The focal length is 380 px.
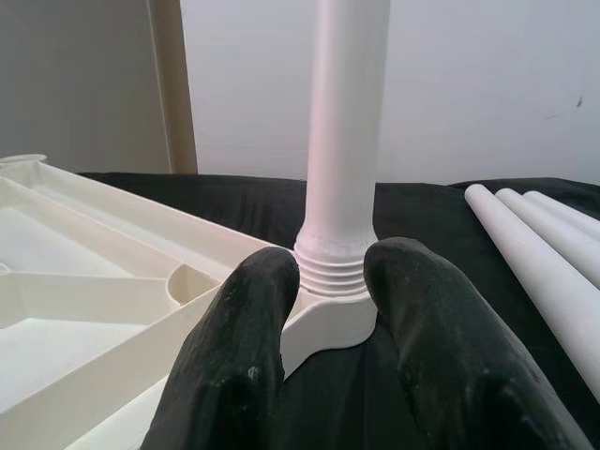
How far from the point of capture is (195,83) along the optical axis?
0.47 metres

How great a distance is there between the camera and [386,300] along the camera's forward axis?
85 millimetres

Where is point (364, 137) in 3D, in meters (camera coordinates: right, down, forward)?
(0.031, -0.039, 0.180)

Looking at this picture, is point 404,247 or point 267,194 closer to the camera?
point 404,247

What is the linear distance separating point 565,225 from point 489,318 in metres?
0.32

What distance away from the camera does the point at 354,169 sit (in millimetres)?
183

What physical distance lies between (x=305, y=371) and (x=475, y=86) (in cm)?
39.4

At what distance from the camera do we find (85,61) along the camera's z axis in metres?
0.87

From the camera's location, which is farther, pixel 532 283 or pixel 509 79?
pixel 509 79

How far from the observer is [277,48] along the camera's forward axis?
0.44 metres

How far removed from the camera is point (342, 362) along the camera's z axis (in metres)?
0.19

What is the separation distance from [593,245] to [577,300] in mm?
100

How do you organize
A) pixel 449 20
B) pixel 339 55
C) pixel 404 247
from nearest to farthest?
1. pixel 404 247
2. pixel 339 55
3. pixel 449 20

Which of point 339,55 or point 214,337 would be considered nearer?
point 214,337

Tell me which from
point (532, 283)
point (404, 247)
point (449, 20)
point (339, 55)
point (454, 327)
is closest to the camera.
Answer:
point (454, 327)

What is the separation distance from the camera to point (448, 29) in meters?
0.42

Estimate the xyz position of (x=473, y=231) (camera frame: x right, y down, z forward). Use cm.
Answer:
(17.6, 1.1, 38.1)

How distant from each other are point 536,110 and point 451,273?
1.500 feet

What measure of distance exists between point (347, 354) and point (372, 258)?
0.12 metres

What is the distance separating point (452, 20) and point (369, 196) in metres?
0.33

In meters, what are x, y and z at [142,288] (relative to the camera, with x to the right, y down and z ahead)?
(-0.083, 0.036, 0.201)

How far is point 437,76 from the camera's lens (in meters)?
0.43

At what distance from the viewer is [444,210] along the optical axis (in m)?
0.43
